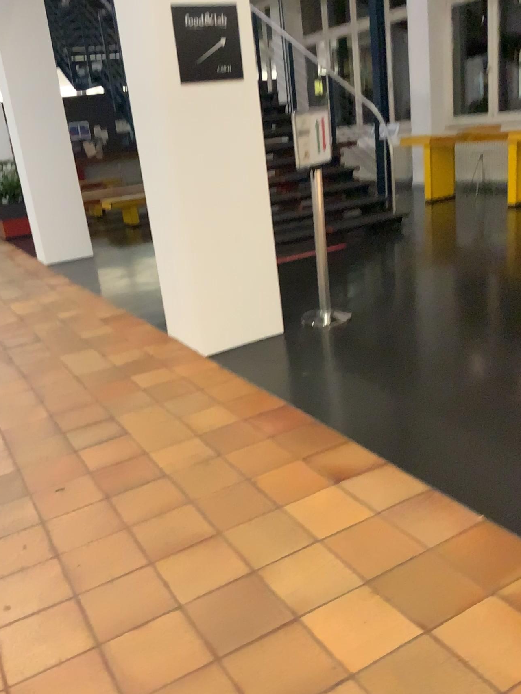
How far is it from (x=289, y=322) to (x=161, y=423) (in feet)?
4.24

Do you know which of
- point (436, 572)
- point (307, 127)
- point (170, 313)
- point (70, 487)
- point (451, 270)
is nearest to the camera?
point (436, 572)

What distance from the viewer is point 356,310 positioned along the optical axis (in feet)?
13.5

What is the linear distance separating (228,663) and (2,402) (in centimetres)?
241

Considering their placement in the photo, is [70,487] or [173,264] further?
[173,264]

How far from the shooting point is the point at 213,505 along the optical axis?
244 centimetres

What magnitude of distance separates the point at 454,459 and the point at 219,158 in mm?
2198

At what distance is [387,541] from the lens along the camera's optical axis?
212 cm

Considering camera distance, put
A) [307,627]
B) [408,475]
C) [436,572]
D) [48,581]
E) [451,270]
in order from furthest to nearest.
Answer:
[451,270] → [408,475] → [48,581] → [436,572] → [307,627]

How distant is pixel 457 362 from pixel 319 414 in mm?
829

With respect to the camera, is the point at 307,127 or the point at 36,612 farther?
the point at 307,127

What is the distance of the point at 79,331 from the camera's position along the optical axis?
4.67 meters

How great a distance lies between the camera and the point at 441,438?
2715mm

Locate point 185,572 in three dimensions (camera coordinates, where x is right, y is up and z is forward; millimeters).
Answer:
(-239, -723, 2085)

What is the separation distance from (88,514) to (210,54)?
8.37ft

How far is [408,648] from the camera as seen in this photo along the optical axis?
170cm

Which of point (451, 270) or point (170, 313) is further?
point (451, 270)

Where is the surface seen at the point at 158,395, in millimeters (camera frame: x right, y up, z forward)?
(-545, -260, 3446)

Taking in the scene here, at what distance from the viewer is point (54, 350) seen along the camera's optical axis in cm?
437

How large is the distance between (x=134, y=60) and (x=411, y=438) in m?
2.59

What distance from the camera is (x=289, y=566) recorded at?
2.06 meters

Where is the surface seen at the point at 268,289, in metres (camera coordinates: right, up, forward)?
(0.05, 0.37, 4.14)

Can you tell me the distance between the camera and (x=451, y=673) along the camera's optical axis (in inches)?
62.8
